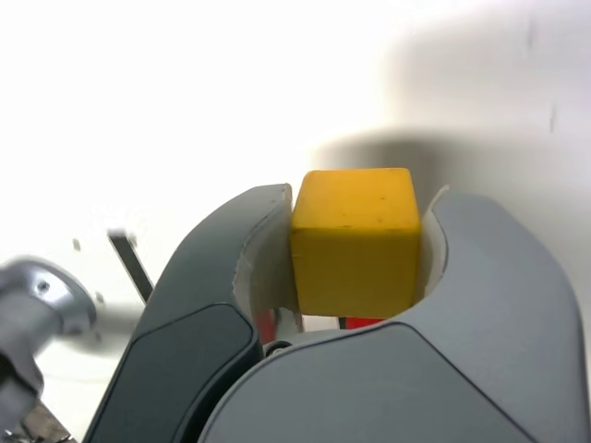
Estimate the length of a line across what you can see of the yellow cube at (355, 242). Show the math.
True span ≈ 5.3 cm
Endpoints: (355, 169), (355, 317)
Apparent span = 317 − 169 = 148 px
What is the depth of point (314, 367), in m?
0.058
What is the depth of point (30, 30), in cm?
23.4
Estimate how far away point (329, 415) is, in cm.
5.1
